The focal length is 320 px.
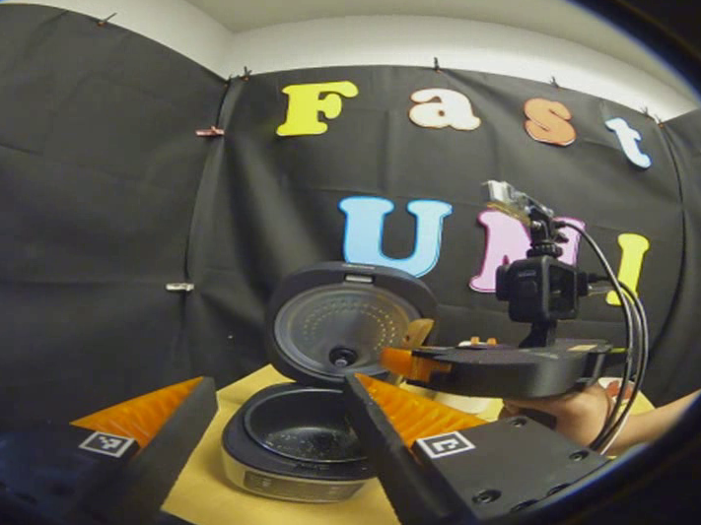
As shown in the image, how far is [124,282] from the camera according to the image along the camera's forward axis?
76.5 cm

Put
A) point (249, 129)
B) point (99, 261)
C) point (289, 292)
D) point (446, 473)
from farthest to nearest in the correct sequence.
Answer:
1. point (249, 129)
2. point (99, 261)
3. point (289, 292)
4. point (446, 473)

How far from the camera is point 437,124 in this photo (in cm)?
87.1

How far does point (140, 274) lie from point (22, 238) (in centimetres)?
41.6

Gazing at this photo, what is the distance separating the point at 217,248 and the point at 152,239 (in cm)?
23.1

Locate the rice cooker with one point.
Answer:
(297, 448)

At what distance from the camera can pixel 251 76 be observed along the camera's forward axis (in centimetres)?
92.6

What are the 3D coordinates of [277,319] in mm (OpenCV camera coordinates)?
(-100, 91, 423)

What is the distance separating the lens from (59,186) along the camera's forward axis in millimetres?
520

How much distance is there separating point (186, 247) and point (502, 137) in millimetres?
1150

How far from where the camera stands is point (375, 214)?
0.924 meters

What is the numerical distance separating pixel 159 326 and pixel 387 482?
1.070 m

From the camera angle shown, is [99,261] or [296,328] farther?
[99,261]

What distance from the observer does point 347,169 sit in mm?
918

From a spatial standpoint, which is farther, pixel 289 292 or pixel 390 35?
pixel 390 35

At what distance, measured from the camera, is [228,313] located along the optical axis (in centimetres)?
101.6

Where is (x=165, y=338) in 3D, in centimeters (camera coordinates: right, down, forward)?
(-63.7, 31.3, 93.4)

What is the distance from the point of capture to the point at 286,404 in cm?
40.7
